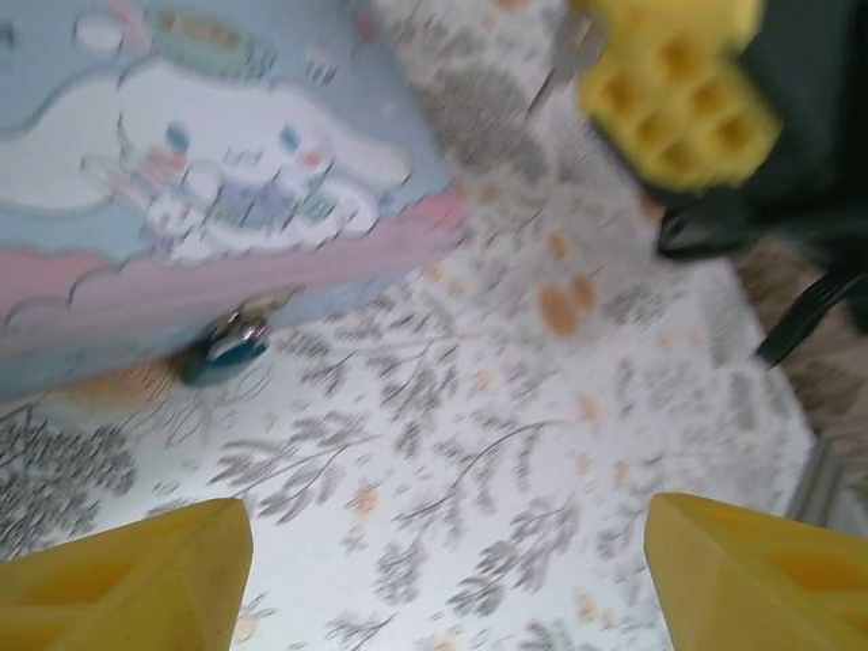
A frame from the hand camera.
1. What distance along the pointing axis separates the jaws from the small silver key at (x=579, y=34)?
About 3.0 in
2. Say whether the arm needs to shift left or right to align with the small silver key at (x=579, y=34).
Right
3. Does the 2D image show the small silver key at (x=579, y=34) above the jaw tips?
Yes
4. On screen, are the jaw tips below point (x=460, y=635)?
No
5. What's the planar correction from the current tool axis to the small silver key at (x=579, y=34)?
1.3 in to the right, 3.2 in up
